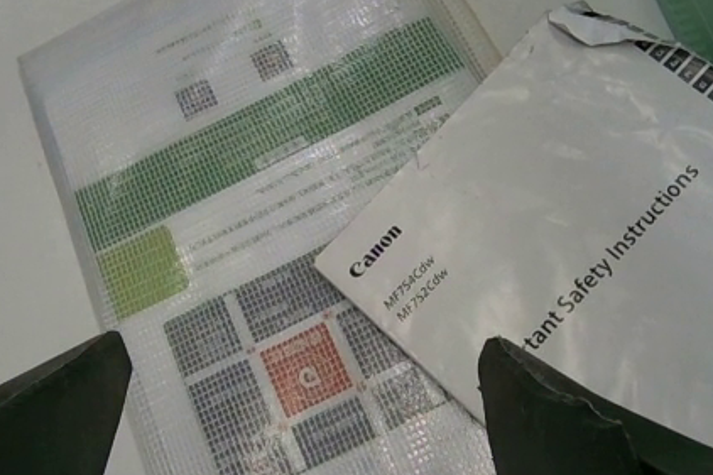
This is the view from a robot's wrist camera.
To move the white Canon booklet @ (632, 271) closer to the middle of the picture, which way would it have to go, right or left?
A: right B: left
B: left
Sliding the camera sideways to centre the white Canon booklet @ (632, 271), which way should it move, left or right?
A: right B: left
A: right
